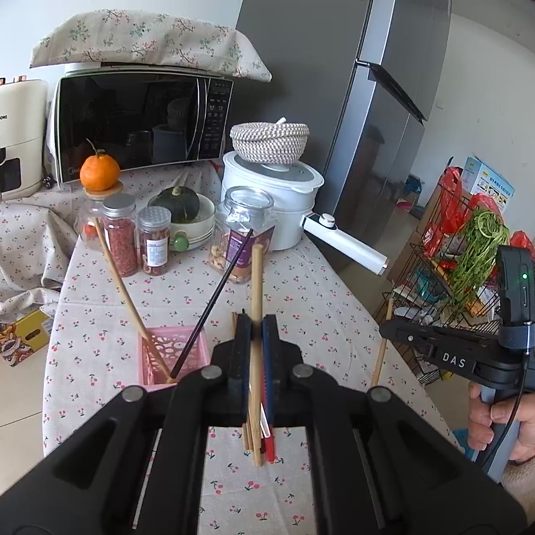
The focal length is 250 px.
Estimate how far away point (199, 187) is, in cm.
74.4
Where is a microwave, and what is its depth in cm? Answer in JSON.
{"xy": [146, 116], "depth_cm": 47.4}
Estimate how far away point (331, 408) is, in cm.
6.1
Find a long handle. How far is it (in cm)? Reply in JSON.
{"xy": [139, 326], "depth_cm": 23.7}
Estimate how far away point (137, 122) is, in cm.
47.1
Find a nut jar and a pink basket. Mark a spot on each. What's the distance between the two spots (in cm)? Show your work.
Nut jar: pixel (245, 208), depth ~ 40.8 cm
Pink basket: pixel (169, 340), depth ~ 27.0 cm
Difference across the image ~ 19.4 cm
Depth difference = 40.8 - 27.0 = 13.8 cm
Total distance = sqrt(difference across the image**2 + depth difference**2) = sqrt(19.4**2 + 13.8**2) = 23.8 cm
